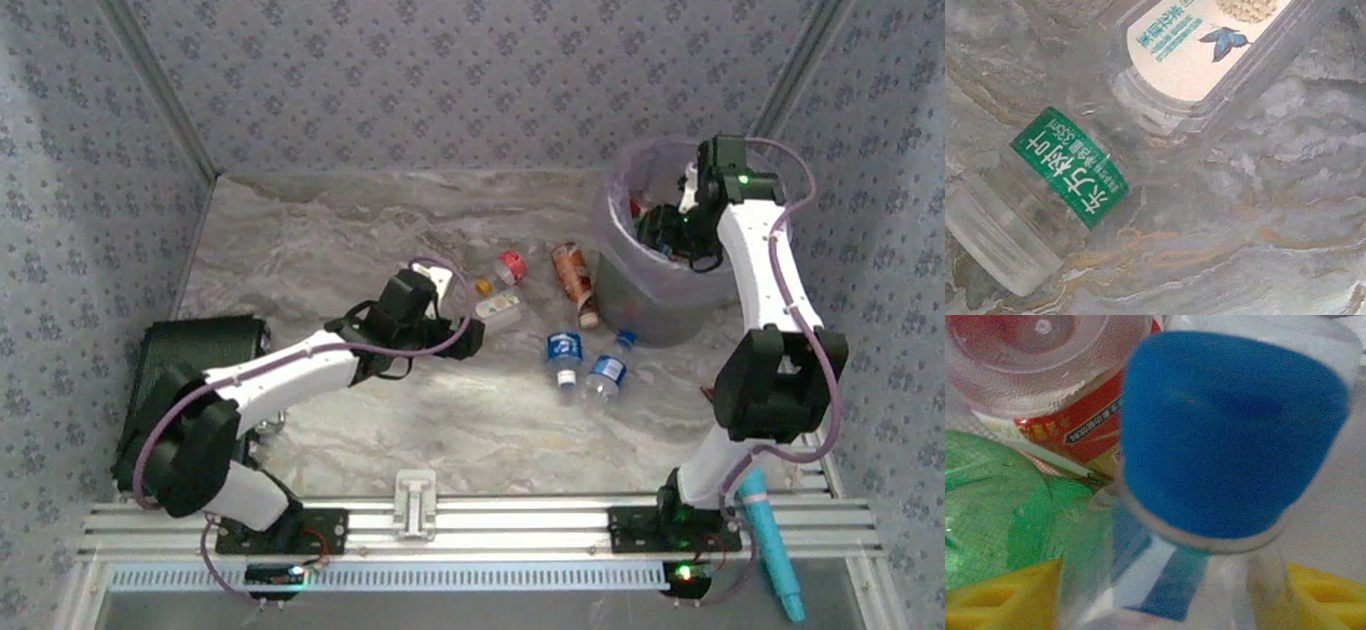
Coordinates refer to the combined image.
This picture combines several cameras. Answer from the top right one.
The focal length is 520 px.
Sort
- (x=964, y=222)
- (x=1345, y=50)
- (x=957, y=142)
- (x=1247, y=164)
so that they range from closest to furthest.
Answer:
(x=964, y=222) < (x=957, y=142) < (x=1247, y=164) < (x=1345, y=50)

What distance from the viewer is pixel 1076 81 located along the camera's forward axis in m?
0.157

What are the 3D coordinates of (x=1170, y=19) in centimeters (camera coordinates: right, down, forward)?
(0.5, -4.3, 15.8)

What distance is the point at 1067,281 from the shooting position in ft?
0.632

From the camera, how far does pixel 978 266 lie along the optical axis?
18.4cm

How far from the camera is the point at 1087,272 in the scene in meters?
0.195

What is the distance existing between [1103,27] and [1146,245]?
0.089 m

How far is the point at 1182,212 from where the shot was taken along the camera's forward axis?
0.691 feet

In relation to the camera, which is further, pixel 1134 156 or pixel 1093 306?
pixel 1093 306

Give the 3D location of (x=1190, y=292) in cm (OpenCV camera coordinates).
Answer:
(1.3, 5.1, 20.5)

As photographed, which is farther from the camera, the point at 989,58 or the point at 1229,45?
the point at 989,58

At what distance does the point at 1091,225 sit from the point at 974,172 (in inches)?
2.12

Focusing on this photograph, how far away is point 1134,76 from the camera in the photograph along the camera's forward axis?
0.155 metres

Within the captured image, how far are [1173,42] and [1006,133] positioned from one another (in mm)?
78

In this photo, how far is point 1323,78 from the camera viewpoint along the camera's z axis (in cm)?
24.4

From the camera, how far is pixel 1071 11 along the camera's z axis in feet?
0.703

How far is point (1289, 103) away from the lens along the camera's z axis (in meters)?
0.236

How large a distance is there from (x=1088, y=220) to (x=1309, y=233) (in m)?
0.105

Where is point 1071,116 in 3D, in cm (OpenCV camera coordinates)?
(-2.6, -1.3, 15.8)

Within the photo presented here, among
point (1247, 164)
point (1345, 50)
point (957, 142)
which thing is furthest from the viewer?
point (1345, 50)

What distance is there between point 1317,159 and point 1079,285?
0.382 feet

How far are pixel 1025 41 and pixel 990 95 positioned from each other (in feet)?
0.089

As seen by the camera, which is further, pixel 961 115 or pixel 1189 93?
pixel 961 115
